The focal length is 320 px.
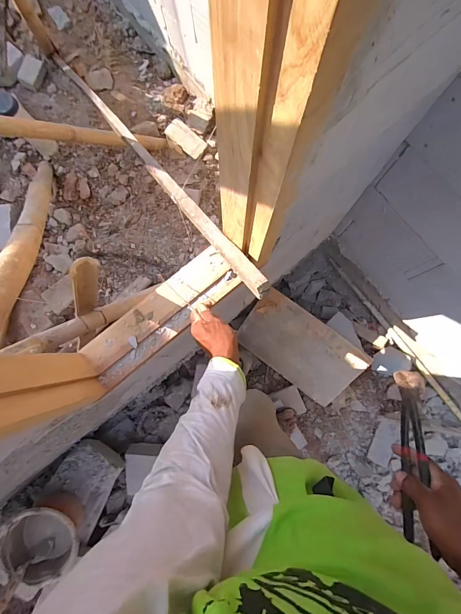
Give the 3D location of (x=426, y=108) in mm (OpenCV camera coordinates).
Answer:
(410, -415, 663)

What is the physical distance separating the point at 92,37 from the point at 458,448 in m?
2.838

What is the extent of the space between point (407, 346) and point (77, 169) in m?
1.801

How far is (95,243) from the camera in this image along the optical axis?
1469 millimetres

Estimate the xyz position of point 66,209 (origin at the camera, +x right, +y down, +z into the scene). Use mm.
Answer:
(-799, -474, 1542)

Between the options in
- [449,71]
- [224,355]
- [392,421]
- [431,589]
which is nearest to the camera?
[431,589]

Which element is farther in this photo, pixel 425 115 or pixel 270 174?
pixel 425 115

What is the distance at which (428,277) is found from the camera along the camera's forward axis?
40.49 inches

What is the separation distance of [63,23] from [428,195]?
217.8cm

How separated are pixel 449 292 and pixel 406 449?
737mm

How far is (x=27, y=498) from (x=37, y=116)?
6.236 ft

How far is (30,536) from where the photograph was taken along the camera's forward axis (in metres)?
1.154

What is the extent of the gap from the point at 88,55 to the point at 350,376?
2088 mm

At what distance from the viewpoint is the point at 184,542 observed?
0.799ft

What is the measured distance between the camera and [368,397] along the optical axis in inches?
56.04

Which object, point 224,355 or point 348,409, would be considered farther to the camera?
point 348,409

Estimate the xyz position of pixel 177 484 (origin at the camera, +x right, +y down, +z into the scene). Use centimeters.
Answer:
(-5.4, 18.1, 32.2)

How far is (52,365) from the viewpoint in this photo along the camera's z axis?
0.560 m

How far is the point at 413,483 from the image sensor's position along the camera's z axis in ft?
1.343

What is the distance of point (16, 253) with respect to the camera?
0.518 metres

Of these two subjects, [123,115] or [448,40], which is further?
[123,115]

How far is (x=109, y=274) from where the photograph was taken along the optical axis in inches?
57.77

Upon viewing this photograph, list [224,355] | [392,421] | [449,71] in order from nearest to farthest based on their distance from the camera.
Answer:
[224,355] < [449,71] < [392,421]
